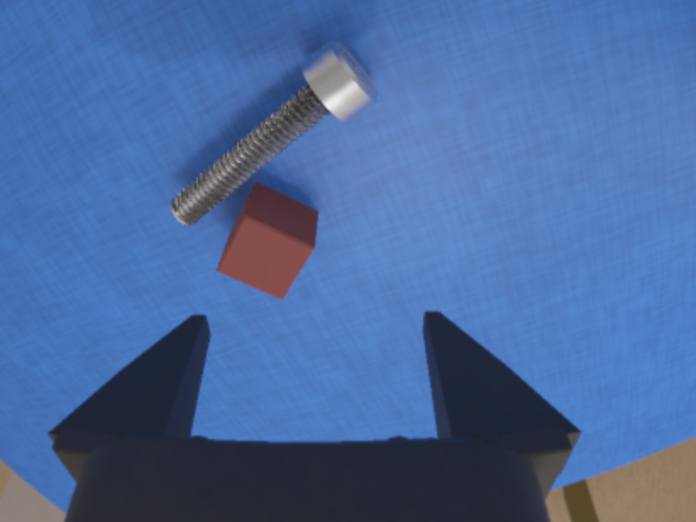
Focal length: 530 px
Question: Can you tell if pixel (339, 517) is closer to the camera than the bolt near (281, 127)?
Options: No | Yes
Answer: Yes

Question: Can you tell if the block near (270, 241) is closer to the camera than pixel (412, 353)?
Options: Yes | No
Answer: Yes

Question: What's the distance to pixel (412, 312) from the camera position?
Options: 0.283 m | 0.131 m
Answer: 0.283 m

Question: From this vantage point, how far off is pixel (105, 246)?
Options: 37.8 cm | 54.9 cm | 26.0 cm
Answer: 26.0 cm

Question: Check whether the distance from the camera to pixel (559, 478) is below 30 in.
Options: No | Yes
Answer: Yes

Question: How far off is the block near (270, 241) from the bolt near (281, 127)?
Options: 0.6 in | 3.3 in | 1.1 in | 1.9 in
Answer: 1.9 in

